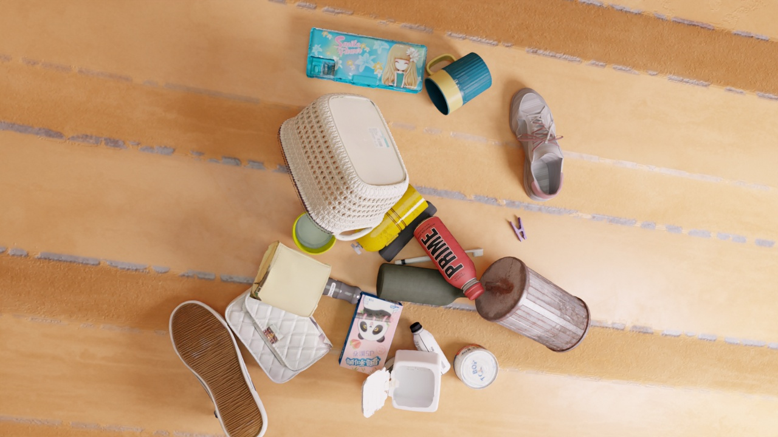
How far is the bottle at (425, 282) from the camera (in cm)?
111.0
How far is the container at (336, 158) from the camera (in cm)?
99.0
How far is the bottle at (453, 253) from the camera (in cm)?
107.7
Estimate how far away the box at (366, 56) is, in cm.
107.8
